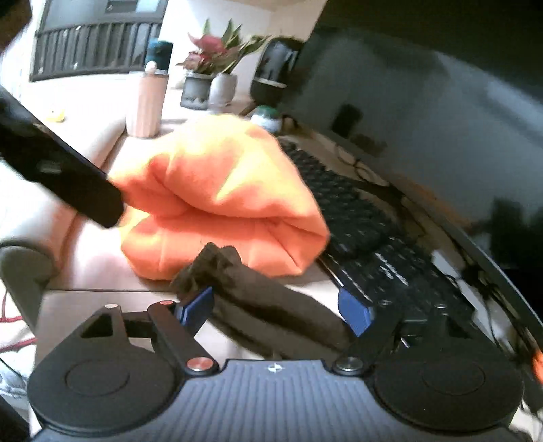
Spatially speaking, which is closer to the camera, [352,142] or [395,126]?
[395,126]

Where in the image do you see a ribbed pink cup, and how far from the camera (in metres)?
[146, 105], 0.406 metres

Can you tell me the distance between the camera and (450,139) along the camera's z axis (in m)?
0.246

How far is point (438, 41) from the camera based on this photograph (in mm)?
228

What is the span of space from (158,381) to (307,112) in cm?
54.1

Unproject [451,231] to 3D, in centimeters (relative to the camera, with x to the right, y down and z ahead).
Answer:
(20.9, 0.2, 25.1)

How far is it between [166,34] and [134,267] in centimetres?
213.2

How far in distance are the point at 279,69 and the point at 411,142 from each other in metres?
0.492

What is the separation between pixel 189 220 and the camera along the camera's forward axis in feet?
0.658

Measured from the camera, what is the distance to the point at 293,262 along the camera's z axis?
0.777 ft

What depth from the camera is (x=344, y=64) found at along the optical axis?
15.59 inches

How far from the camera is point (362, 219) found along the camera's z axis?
306 mm

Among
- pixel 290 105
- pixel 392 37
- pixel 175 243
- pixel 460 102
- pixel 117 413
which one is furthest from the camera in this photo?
pixel 290 105

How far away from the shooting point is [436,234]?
358mm

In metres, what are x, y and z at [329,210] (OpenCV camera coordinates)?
(0.068, -0.023, 0.313)

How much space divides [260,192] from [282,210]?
23mm

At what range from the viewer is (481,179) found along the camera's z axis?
8.41 inches

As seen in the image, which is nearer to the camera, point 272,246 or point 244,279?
point 244,279
